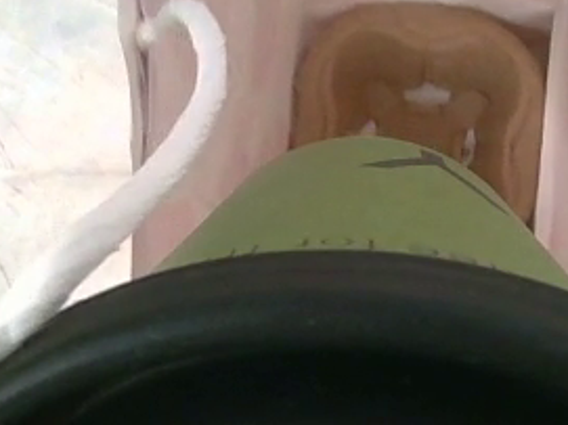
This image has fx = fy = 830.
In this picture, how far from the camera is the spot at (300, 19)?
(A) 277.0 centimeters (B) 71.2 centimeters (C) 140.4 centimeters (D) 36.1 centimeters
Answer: D
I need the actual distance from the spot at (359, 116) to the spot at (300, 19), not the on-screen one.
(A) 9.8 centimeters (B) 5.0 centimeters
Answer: B
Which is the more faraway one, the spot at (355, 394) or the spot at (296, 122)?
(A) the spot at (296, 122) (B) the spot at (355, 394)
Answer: A
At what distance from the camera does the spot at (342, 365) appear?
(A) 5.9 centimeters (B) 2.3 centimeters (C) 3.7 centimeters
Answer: A
